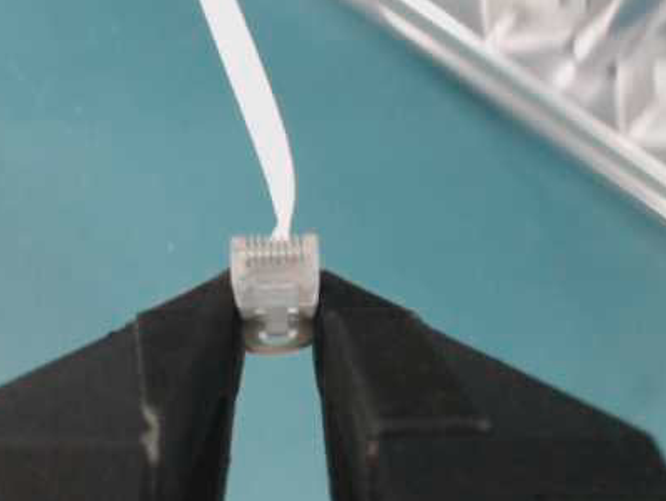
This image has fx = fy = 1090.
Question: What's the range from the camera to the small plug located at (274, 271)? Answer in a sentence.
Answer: Looking through the camera, the small plug located at (274, 271) is about 148 millimeters away.

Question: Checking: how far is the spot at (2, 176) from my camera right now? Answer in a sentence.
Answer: Relative to the camera, the spot at (2, 176) sits at a depth of 250 millimeters.

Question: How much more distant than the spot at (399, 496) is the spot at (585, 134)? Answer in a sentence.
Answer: Along the optical axis, the spot at (585, 134) is offset behind the spot at (399, 496) by 148 millimeters.

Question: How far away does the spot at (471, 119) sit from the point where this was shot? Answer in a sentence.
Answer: The depth of the spot at (471, 119) is 251 millimeters.

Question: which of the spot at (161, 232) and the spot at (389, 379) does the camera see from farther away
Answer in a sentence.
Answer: For the spot at (161, 232) versus the spot at (389, 379), the deeper object is the spot at (161, 232).

